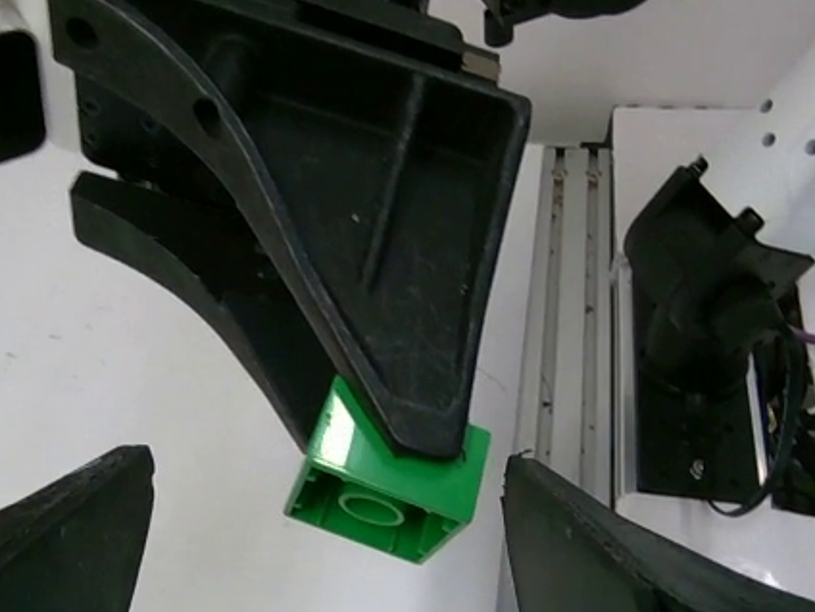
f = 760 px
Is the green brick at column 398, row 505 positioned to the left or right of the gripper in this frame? right
